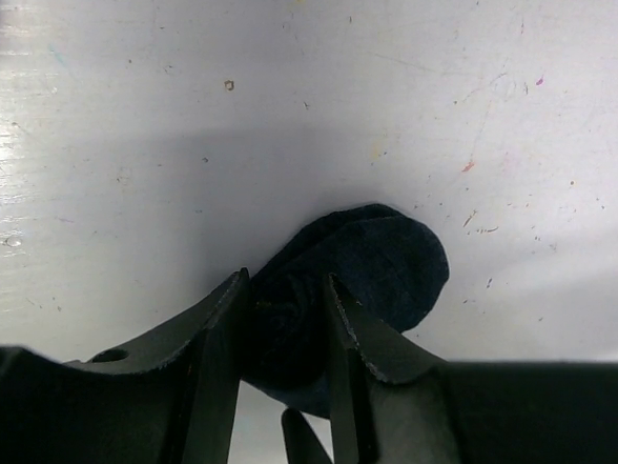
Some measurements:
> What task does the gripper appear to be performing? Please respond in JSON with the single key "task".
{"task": "grasping a dark fabric item on a light surface"}
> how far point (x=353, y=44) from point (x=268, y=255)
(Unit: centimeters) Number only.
7.6
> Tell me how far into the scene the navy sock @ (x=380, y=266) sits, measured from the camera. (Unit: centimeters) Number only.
16.0
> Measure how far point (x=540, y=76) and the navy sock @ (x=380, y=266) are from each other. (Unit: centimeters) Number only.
9.6
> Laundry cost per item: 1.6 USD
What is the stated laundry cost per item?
1.6 USD
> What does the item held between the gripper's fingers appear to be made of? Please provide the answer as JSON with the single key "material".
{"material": "fabric"}
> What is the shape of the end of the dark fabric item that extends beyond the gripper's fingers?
The end of the fabric item is rounded.
